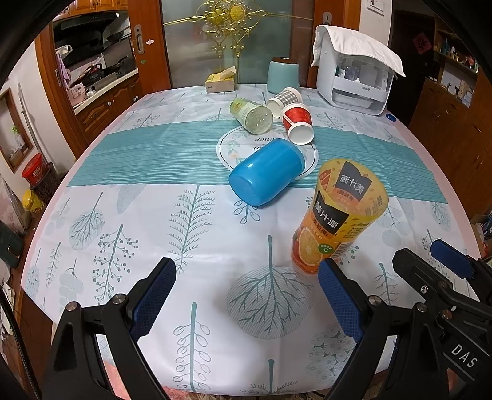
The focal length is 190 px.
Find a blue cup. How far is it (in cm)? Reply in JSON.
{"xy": [262, 175], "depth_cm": 23.7}
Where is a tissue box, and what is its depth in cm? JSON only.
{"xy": [223, 81], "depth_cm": 54.5}
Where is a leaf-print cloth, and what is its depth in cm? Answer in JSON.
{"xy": [243, 324], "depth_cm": 17.6}
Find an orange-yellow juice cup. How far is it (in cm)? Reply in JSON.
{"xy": [351, 198], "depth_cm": 16.3}
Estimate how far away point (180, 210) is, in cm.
26.7
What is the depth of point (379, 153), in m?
0.37
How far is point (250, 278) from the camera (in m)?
0.21
